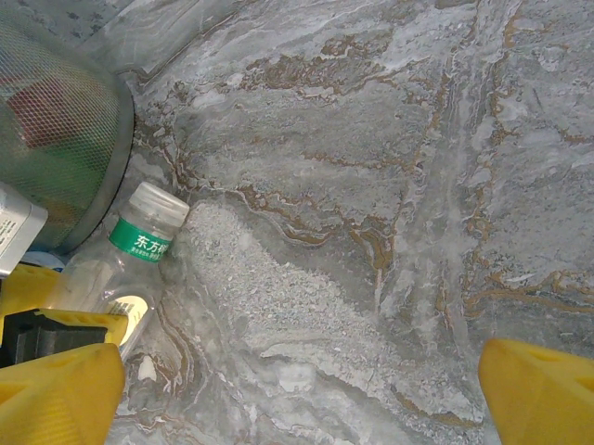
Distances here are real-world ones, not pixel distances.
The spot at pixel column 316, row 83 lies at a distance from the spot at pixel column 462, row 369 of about 19cm.
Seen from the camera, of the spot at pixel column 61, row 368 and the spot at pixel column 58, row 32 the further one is the spot at pixel column 58, row 32.
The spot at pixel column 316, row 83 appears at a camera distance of 24cm.
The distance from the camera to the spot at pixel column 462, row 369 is 16cm.
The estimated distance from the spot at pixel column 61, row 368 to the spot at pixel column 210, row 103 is 26cm.
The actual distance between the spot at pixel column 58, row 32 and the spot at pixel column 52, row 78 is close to 30cm.
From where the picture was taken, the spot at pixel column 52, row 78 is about 29cm away.
